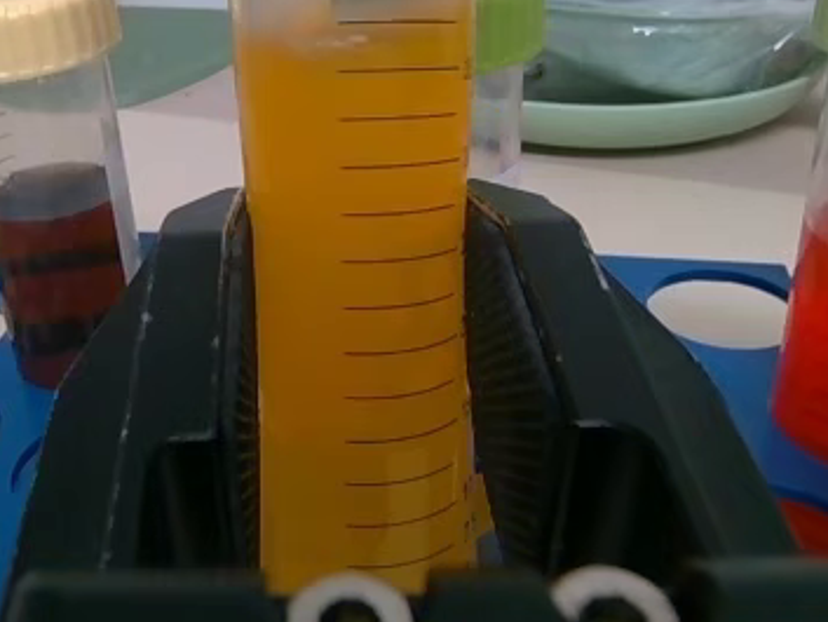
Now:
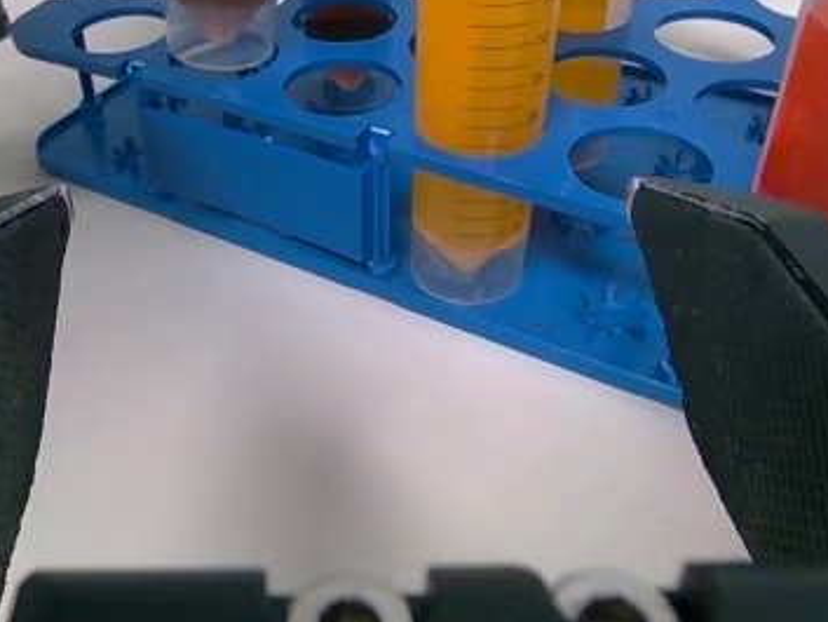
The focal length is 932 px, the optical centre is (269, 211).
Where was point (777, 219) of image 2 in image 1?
on the gripper
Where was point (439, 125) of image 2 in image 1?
out of view
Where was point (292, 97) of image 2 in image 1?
out of view
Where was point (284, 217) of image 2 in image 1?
out of view
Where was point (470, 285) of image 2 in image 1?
out of view
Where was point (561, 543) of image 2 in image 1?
out of view
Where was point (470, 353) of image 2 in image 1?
out of view
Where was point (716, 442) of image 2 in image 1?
on the gripper
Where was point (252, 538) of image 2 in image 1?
out of view
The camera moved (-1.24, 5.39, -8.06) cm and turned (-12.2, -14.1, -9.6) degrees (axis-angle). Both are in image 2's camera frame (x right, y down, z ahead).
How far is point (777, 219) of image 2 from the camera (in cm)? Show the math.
Match in image 1: it moves with the camera, so can't triangulate
Depth ≈ 8.0 cm
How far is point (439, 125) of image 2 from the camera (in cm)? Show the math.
Match in image 1: out of view, so can't triangulate
Depth ≈ 19.4 cm
